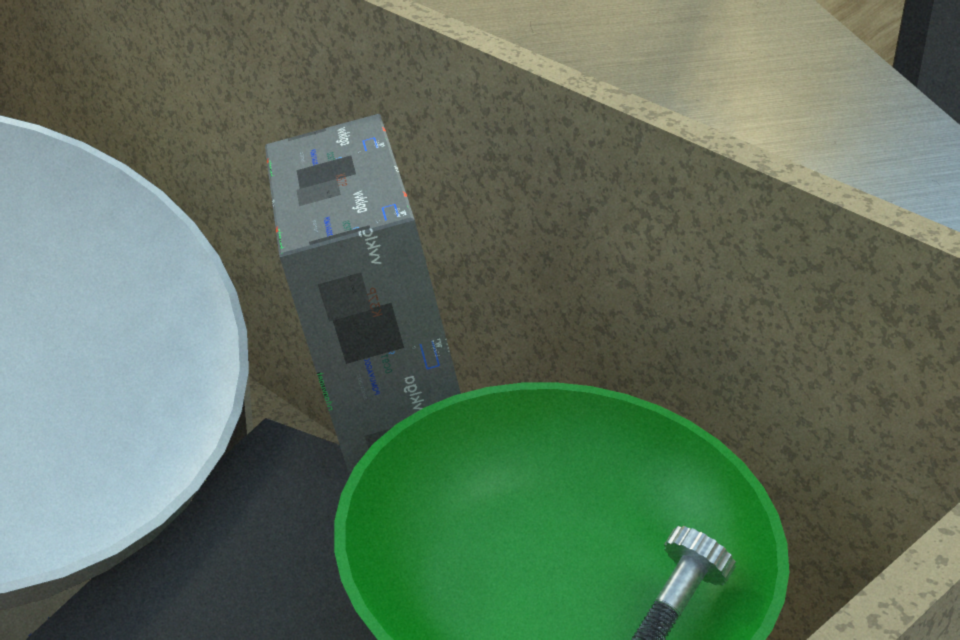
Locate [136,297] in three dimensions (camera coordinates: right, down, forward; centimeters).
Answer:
(-12.3, -0.8, 55.0)

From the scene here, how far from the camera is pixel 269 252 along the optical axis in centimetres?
66.9

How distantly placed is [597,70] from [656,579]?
2.086 feet

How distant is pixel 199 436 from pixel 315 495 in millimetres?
59

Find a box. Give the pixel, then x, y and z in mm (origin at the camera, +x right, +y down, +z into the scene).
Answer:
(358, 280), at (-35, -11, 443)

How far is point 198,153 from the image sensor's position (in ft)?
2.227

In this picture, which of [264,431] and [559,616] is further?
[264,431]

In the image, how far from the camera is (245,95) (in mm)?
634

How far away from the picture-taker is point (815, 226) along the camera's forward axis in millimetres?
447

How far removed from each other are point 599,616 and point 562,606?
0.011 meters

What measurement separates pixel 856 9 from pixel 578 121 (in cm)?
104.7

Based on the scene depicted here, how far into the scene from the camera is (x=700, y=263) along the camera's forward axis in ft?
1.593

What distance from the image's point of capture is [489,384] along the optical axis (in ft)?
1.943

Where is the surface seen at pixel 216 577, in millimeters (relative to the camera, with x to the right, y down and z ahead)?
(-77, 75, 449)

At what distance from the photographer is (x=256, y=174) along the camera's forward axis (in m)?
0.652

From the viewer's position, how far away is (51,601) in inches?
21.65

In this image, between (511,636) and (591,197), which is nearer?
(511,636)

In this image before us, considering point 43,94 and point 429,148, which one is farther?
point 43,94
